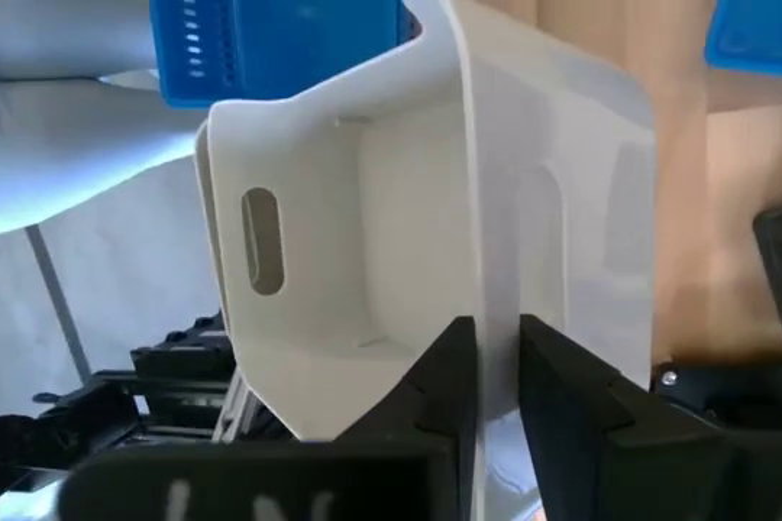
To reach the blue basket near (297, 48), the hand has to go left.
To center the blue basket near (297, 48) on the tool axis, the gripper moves 125 millimetres left and 83 millimetres up.
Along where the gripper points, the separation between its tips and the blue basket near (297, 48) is 283 millimetres.
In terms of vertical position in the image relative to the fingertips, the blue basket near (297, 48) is further up.
